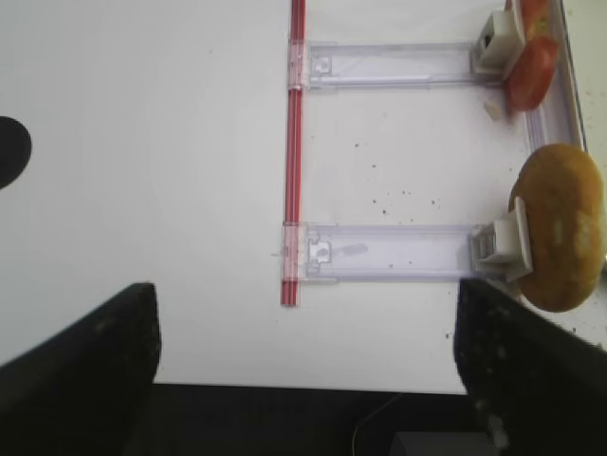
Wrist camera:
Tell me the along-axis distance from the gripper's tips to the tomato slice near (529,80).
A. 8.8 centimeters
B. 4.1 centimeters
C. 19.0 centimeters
C
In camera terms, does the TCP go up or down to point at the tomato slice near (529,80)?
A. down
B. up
B
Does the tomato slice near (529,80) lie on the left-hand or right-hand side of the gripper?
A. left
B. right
B
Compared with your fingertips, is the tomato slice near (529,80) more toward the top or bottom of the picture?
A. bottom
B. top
B
